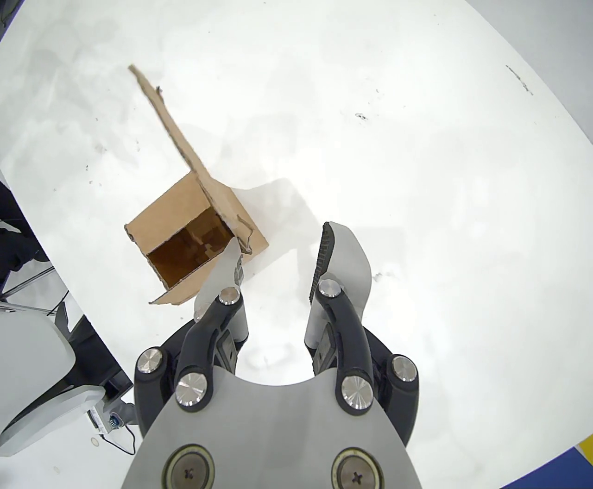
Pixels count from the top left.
Find the real distance, not the image one, between the spot at pixel column 344, row 221 and the spot at pixel column 145, row 285. Use cm. Round it. Return JSON.
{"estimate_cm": 26}
From this vantage point, how far off is the spot at pixel column 379, row 261, in cm? Round it. Return JSON.
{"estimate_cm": 22}
Please report the distance between the lens and the spot at pixel column 344, row 221. Use cm. Round it. Return JSON.
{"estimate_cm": 23}
The spot at pixel column 145, row 285 farther than the spot at pixel column 462, row 265 by, in cm? Round it. Return JSON.
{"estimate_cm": 8}
how much behind the spot at pixel column 362, row 51 is the spot at pixel column 171, row 179
Use cm. Round it. Return JSON.
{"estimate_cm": 6}
What's the depth to the spot at pixel column 449, row 30, in cm? Round it. Return JSON.
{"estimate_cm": 19}
